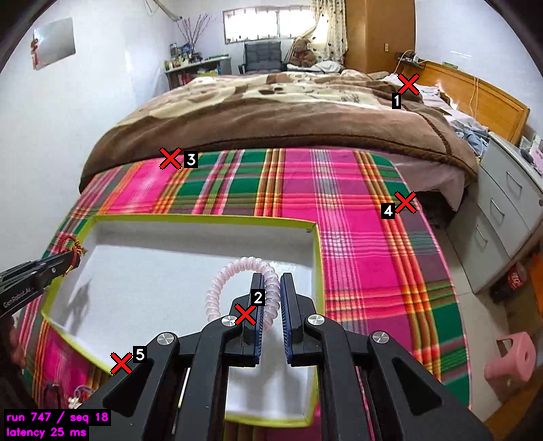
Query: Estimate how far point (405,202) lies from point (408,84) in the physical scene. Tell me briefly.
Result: 158.1 cm or so.
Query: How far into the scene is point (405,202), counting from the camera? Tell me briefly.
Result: I'd say 22.8 cm.
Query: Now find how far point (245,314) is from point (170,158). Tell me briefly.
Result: Roughly 34.9 cm.
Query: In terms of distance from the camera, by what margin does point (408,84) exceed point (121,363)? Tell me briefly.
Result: Looks like 91.5 cm.
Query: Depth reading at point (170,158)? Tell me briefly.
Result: Estimated at 33.8 cm.
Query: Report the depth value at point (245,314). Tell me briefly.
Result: Somewhere near 8.3 cm.
